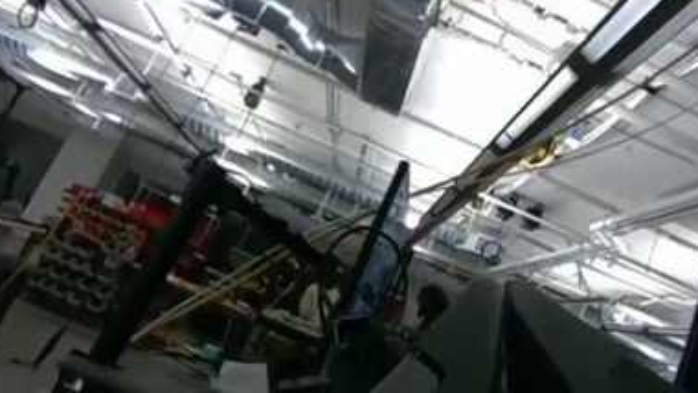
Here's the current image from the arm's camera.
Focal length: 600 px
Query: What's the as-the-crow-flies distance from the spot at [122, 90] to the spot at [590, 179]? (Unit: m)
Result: 4.13 m
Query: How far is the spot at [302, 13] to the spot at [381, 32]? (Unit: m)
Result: 0.75 m
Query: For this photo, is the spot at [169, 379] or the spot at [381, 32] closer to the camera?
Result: the spot at [169, 379]
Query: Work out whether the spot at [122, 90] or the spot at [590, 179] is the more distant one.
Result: the spot at [122, 90]
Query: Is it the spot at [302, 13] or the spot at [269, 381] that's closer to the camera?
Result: the spot at [269, 381]
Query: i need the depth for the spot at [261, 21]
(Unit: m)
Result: 4.03 m
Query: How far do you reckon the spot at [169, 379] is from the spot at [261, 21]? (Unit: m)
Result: 3.26 m
